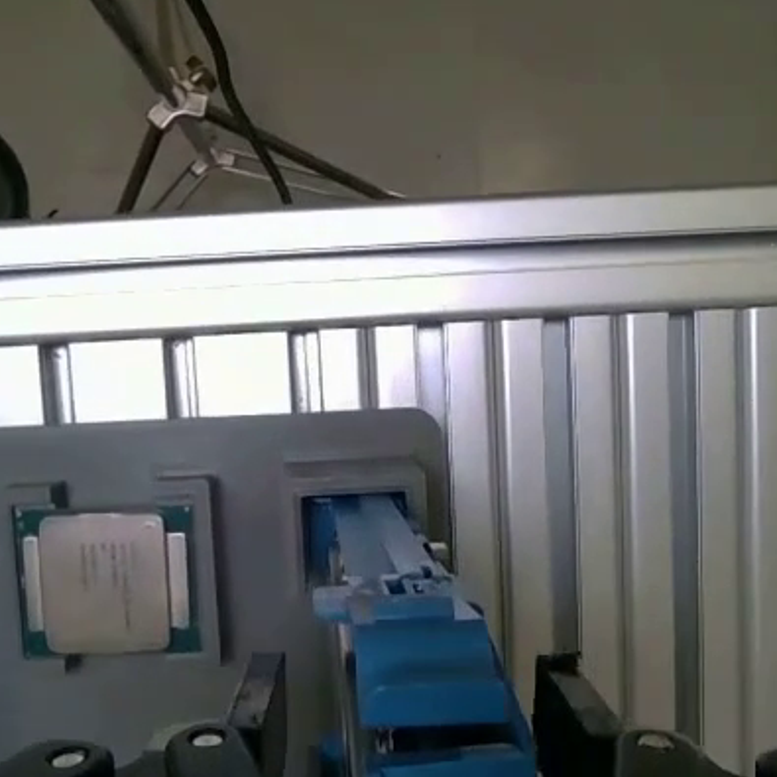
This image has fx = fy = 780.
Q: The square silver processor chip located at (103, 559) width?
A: ~3.8 cm.
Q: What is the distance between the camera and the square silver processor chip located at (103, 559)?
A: ~23.0 cm.
